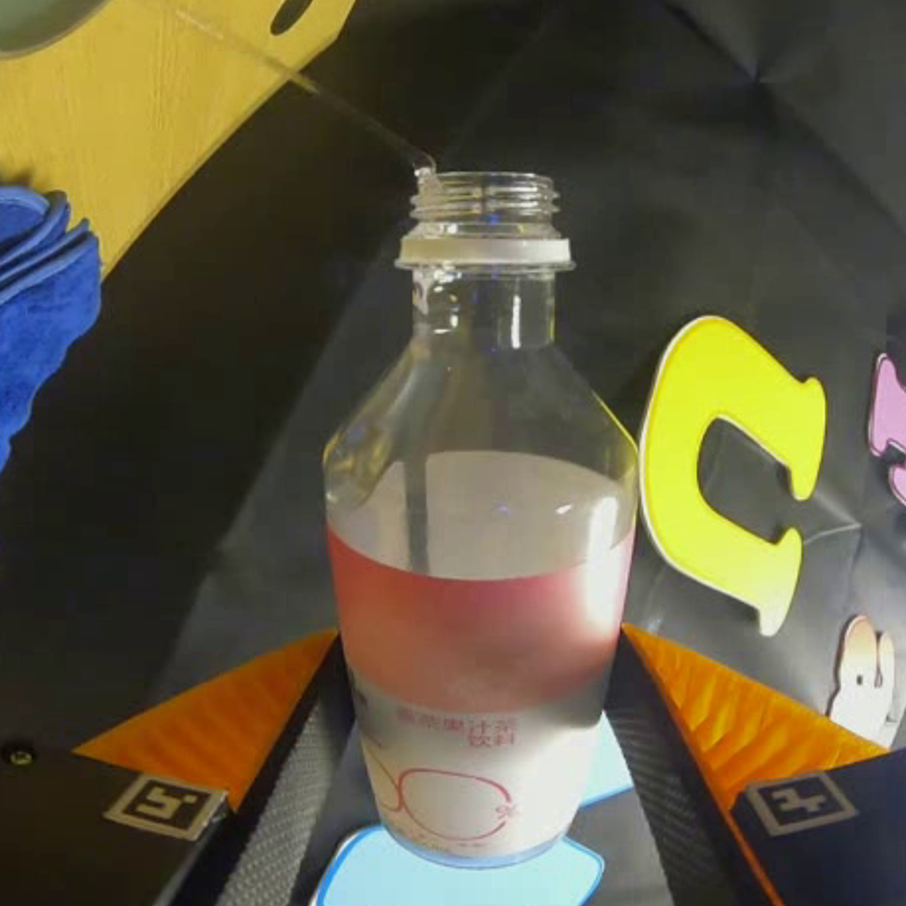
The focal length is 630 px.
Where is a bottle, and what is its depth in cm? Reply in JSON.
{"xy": [480, 456], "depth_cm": 9.9}
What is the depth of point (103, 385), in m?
0.387
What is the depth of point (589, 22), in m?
0.521
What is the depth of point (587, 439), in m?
0.105
